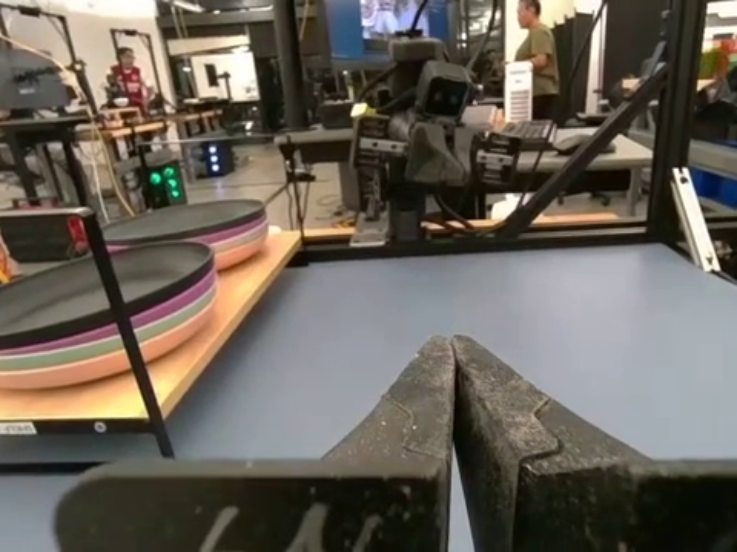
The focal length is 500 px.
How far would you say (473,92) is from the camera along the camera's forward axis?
522 millimetres

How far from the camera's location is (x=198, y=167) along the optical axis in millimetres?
4328

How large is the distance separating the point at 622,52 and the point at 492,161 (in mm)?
3329

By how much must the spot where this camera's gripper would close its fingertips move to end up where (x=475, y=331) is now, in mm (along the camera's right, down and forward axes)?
(88, 35, 379)

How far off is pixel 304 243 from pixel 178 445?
43.4 centimetres

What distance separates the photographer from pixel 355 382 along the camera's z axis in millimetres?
426

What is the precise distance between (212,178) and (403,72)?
4.028m

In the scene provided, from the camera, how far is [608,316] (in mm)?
490

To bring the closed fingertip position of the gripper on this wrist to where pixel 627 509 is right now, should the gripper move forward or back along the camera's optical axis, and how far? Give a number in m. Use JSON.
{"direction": "back", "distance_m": 0.073}

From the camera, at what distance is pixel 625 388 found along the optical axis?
37.5 centimetres

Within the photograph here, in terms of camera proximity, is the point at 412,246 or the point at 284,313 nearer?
the point at 284,313

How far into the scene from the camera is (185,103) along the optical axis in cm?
431.9

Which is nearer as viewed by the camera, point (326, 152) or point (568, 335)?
point (568, 335)

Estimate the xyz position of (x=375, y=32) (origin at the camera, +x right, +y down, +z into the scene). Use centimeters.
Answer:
(1.5, -48.6, 99.7)

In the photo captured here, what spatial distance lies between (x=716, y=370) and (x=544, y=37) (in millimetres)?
3214

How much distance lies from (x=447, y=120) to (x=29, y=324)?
0.428 meters

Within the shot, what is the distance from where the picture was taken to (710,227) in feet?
2.261

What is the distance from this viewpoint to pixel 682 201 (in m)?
0.635

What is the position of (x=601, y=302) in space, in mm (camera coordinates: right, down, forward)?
(253, 29, 521)

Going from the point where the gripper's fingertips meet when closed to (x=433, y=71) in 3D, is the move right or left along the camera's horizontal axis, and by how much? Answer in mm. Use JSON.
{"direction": "right", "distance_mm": 49}

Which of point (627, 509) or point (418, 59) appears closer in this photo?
point (627, 509)

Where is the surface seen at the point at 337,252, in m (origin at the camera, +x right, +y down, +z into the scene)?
(-0.044, -0.034, 0.724)

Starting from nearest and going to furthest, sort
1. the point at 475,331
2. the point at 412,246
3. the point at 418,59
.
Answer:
the point at 475,331
the point at 418,59
the point at 412,246

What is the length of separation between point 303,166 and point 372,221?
0.377 metres

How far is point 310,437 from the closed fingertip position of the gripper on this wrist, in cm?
28.1

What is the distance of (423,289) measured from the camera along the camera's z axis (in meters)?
0.599

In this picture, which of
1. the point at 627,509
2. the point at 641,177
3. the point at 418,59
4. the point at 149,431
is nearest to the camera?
the point at 627,509
